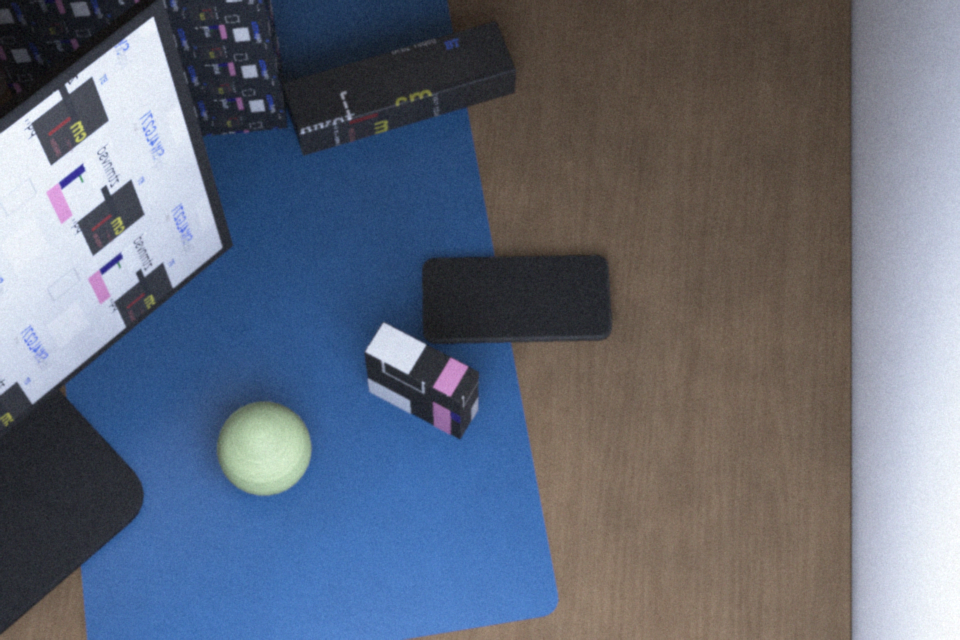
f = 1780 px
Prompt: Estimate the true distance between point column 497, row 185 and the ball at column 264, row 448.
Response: 0.30 meters

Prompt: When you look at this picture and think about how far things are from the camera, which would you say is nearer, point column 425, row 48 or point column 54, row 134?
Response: point column 54, row 134

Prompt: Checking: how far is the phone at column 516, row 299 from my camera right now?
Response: 1.34 meters

